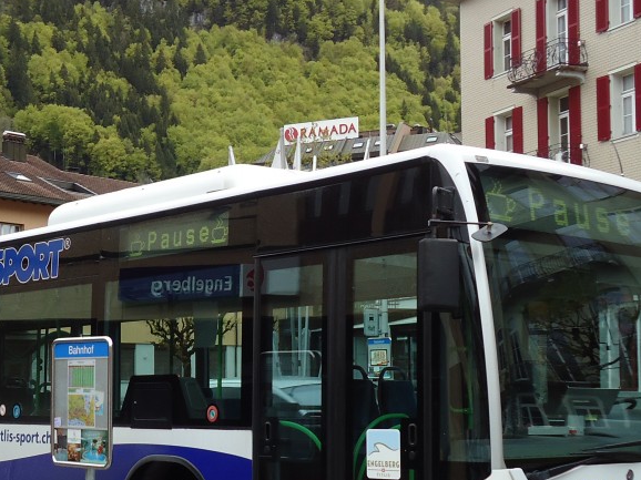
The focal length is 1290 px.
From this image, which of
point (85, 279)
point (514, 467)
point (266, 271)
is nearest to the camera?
point (514, 467)

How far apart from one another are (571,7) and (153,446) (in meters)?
35.0

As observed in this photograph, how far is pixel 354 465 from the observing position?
7.51m

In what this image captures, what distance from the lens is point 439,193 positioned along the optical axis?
7.27m

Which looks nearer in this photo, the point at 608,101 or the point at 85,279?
the point at 85,279

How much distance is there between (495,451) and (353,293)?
138 centimetres

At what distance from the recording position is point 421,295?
6.87m

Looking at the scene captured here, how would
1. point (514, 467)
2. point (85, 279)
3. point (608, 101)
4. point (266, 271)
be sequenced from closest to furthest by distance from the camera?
1. point (514, 467)
2. point (266, 271)
3. point (85, 279)
4. point (608, 101)

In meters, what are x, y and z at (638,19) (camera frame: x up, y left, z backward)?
(6.39, -9.21, -38.51)

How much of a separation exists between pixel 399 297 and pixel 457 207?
0.63 metres

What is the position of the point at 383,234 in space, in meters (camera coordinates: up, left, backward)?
(0.03, -0.37, -7.69)

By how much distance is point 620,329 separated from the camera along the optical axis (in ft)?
25.6

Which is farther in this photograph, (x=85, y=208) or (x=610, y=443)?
(x=85, y=208)

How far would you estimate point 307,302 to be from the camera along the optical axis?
805 centimetres

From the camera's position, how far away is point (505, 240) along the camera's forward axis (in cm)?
740

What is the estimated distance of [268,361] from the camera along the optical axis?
8246 mm

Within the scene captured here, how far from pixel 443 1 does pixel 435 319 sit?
41.4m

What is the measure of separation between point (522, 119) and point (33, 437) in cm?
3454

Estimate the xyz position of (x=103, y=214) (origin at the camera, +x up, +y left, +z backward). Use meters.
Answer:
(0.21, 1.76, -10.35)

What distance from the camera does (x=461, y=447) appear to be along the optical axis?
6942mm

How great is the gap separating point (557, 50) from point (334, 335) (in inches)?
1350

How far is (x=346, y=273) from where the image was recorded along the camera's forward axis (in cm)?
782

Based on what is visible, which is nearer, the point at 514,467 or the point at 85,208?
the point at 514,467
